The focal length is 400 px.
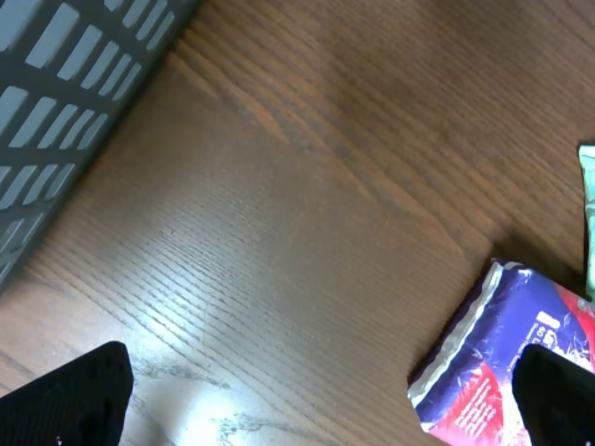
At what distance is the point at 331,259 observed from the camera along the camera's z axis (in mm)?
308

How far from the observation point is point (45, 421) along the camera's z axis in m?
0.070

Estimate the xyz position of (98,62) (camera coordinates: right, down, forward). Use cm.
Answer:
(-9.5, -7.7, 19.7)

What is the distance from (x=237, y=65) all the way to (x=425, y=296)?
226mm

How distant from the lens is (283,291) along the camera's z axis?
309 millimetres

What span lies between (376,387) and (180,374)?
0.504ft

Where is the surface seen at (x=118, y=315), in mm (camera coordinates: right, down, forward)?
(-134, 69, 307)

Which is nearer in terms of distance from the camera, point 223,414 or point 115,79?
point 115,79

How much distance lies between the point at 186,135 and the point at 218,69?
5.3 centimetres

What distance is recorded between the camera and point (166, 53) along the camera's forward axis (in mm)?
291

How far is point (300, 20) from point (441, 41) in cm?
10.6

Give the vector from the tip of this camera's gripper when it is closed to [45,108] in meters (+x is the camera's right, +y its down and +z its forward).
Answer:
(-0.114, -0.084, 0.086)

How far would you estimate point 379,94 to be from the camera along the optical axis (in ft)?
0.976

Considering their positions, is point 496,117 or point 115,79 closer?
point 115,79

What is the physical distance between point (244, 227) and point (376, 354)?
0.473 feet

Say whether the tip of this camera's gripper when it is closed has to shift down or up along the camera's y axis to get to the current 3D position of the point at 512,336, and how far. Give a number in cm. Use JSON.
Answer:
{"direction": "down", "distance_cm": 4.2}

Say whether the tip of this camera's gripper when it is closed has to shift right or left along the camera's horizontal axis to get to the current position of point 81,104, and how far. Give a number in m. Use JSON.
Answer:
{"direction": "left", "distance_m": 0.114}

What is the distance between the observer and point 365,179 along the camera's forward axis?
30.3 centimetres

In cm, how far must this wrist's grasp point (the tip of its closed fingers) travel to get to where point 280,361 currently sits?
23.2

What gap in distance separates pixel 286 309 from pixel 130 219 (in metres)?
0.133

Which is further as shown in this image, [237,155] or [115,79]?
[237,155]

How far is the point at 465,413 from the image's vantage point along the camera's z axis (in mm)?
267

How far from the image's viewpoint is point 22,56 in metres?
0.146

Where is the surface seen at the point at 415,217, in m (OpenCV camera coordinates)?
(0.092, -0.004, 0.307)

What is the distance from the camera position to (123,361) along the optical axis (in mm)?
97
